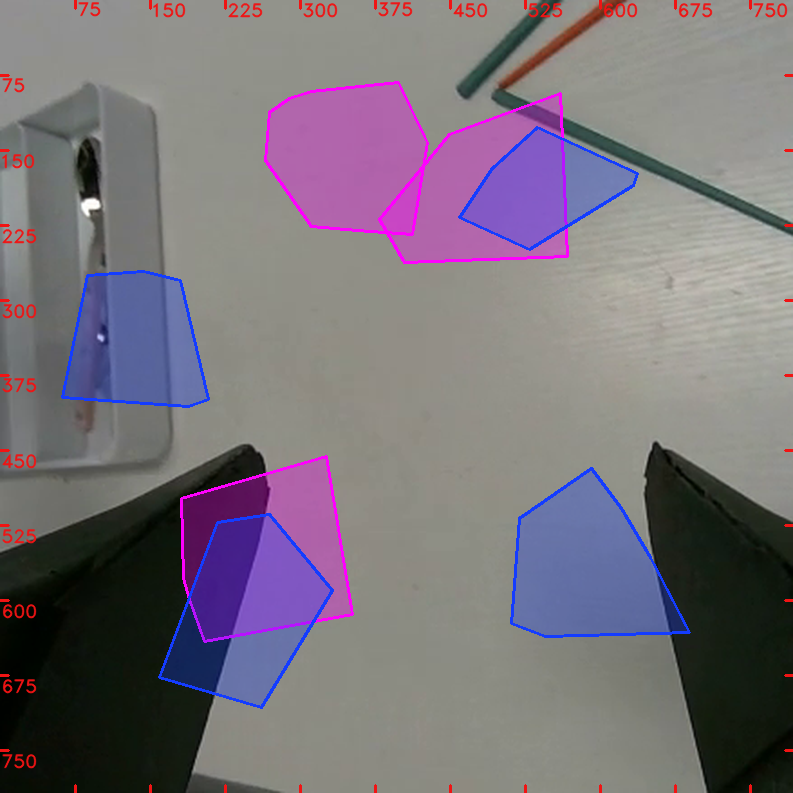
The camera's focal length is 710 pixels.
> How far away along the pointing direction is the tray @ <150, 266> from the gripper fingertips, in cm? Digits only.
29.9
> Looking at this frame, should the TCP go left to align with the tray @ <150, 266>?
yes
